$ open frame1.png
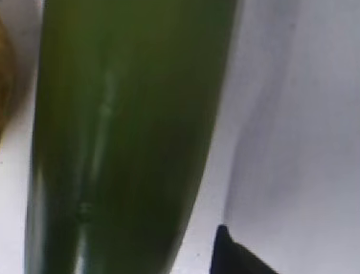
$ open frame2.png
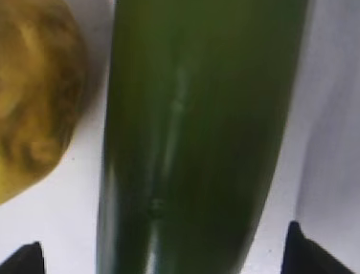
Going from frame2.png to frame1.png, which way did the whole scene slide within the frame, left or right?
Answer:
Left.
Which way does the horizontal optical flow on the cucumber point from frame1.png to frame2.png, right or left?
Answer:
Right.
